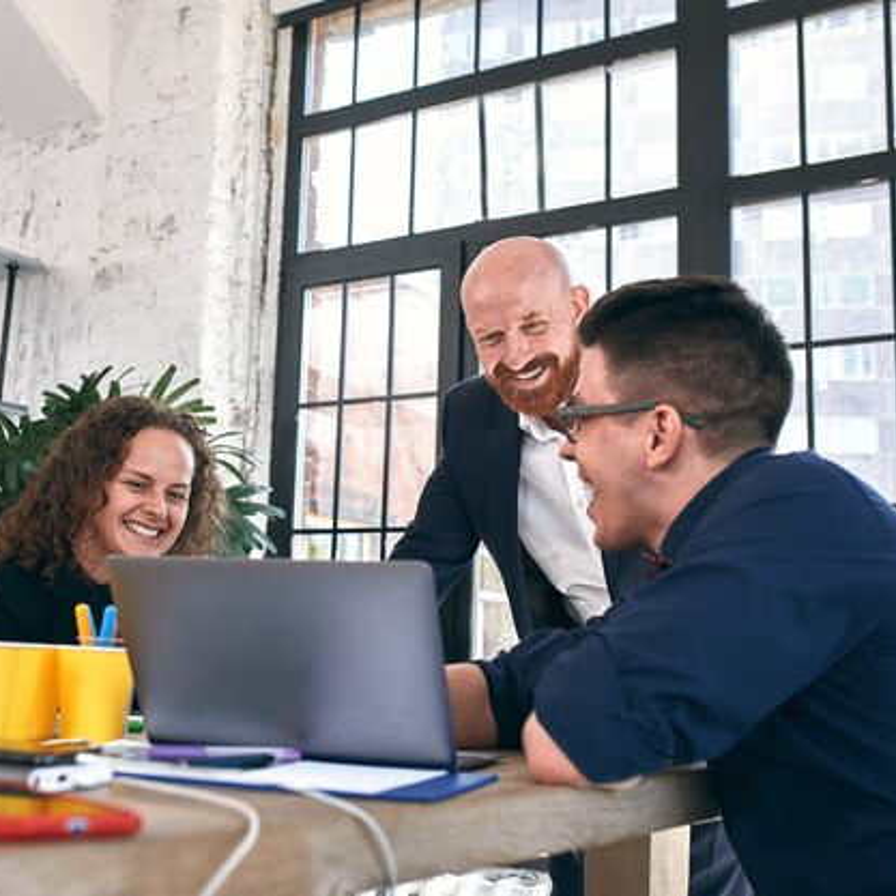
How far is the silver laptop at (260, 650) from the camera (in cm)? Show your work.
Opposite edges: (128, 657), (444, 665)
Physical span across the view ≈ 25.4 cm
Span in pixels = √((444 − 128)² + (665 − 657)²) = 316 px
Focal length ≈ 1280 px
Distance from the camera = focal length × physical span ÷ span in pixels = 1280 × 25.4 ÷ 316 = 102.9 cm
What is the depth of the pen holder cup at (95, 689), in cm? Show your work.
Opposite edges: (94, 646), (94, 743)
Physical span across the view ≈ 8.7 cm
Span in pixels = 743 − 646 = 97 px
Distance from the camera = focal length × physical span ÷ span in pixels = 1280 × 8.7 ÷ 97 = 114.8 cm
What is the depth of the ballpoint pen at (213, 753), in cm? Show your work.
Opposite edges: (145, 753), (300, 757)
Physical span across the view ≈ 12.0 cm
Span in pixels = √((300 − 145)² + (757 − 753)²) = 155 px
Distance from the camera = focal length × physical span ÷ span in pixels = 1280 × 12.0 ÷ 155 = 99.1 cm
